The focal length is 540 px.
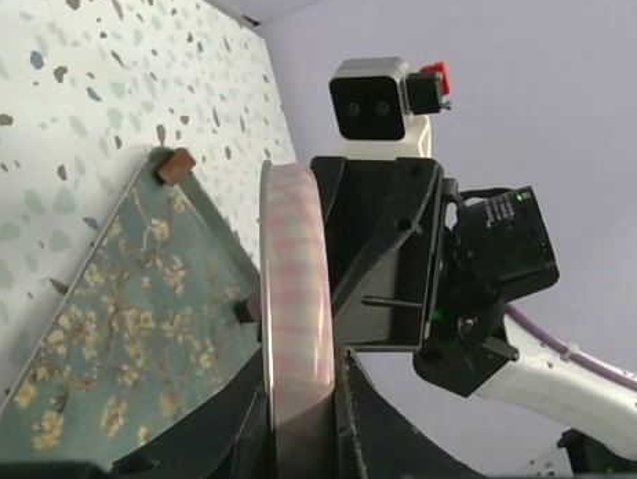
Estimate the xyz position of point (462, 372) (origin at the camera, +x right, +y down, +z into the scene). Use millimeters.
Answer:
(105, 96, 383)

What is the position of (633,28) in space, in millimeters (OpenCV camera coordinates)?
(458, -307, 772)

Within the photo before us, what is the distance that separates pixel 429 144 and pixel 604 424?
29.5 centimetres

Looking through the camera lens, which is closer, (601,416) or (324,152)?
(601,416)

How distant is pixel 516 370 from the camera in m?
0.403

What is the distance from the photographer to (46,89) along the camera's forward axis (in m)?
0.415

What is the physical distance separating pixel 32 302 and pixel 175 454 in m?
0.324

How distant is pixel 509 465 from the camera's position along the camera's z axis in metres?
0.899

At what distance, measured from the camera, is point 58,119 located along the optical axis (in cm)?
41.9

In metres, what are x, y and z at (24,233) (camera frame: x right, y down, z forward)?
(-0.194, -0.003, 0.360)

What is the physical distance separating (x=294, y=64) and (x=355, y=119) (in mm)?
666

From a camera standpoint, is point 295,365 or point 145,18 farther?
point 145,18

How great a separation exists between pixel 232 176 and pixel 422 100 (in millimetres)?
406

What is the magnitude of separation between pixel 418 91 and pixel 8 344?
286 mm

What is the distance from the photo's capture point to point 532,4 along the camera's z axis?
0.812 meters

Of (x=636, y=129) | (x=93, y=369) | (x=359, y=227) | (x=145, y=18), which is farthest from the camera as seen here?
(x=636, y=129)

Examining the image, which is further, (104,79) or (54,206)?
(104,79)

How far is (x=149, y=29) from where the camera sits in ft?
1.892

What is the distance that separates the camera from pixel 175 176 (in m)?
0.512

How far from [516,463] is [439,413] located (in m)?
0.154

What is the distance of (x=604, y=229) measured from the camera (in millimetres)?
811

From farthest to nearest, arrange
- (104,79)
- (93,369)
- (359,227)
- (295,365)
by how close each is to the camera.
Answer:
(104,79) → (93,369) → (359,227) → (295,365)

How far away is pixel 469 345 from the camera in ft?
1.249
